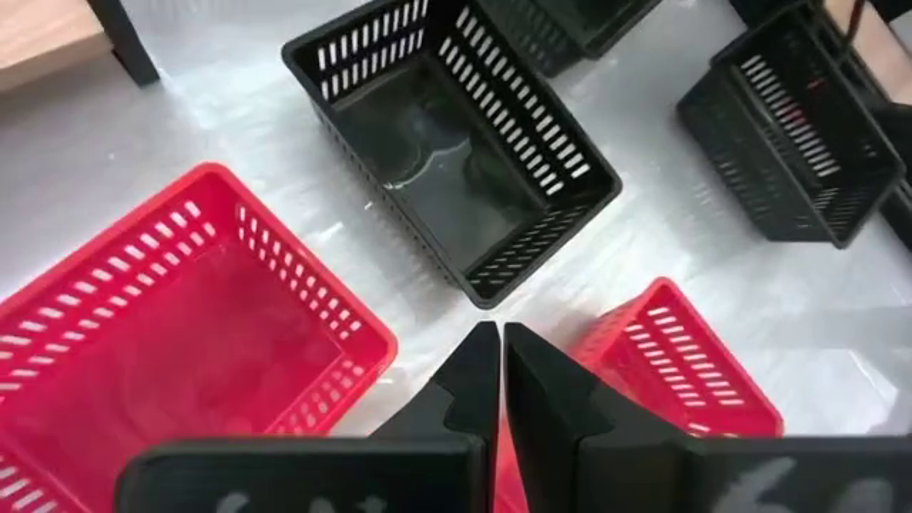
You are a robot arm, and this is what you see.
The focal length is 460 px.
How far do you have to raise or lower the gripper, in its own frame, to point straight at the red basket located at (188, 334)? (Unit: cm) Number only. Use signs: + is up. -5.5
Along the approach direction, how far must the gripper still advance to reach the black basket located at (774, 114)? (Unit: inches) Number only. 11.9
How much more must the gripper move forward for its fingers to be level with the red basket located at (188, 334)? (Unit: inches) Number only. 4.0
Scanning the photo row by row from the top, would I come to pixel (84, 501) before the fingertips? no
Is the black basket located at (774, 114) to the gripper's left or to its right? right
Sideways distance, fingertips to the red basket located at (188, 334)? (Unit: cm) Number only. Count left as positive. 14.3
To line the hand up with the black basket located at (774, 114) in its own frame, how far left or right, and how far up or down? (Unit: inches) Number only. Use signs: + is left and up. (-9.8, 1.6)
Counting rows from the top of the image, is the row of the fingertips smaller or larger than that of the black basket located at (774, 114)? larger
